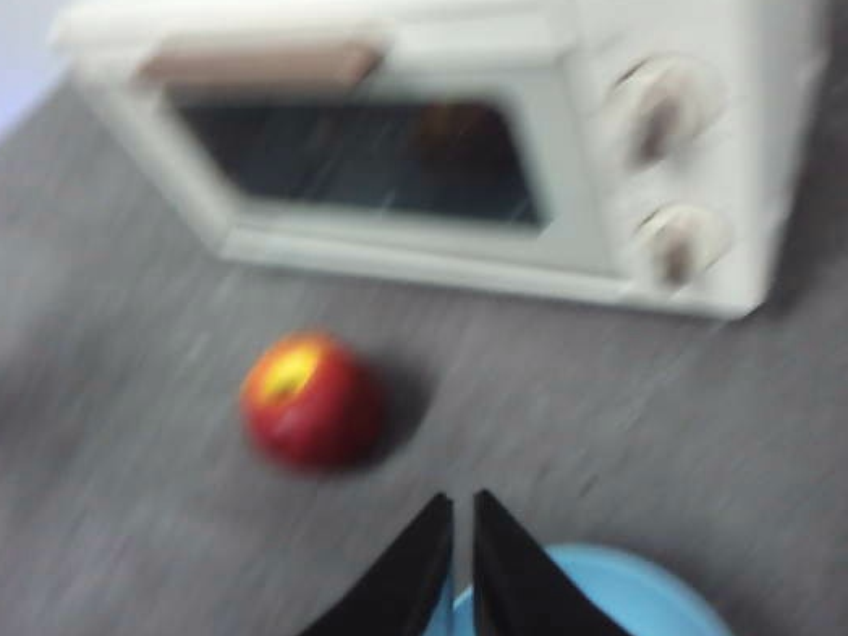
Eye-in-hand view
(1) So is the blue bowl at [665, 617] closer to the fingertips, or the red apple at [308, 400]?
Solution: the blue bowl
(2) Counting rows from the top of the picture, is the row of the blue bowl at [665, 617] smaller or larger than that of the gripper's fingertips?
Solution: larger
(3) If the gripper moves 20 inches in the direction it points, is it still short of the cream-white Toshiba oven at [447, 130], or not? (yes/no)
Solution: no
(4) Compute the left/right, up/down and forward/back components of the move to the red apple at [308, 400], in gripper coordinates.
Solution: 3.0 inches left; 3.5 inches down; 8.8 inches forward
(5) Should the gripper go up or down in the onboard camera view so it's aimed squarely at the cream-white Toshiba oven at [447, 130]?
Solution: up
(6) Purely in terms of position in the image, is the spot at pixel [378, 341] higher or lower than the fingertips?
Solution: higher
